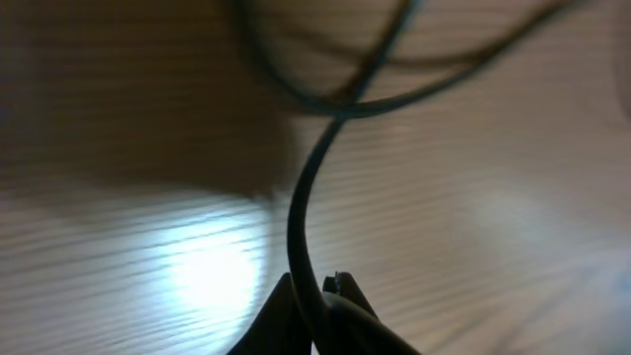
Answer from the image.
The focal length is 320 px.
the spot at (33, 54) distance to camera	8 centimeters
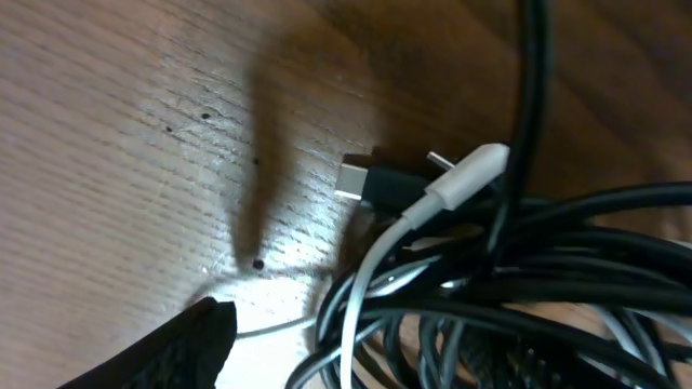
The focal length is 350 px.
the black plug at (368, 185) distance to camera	9 centimeters
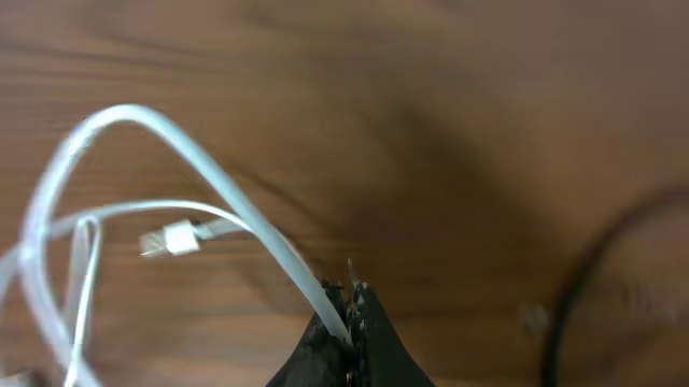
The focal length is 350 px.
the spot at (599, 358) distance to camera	17 centimeters
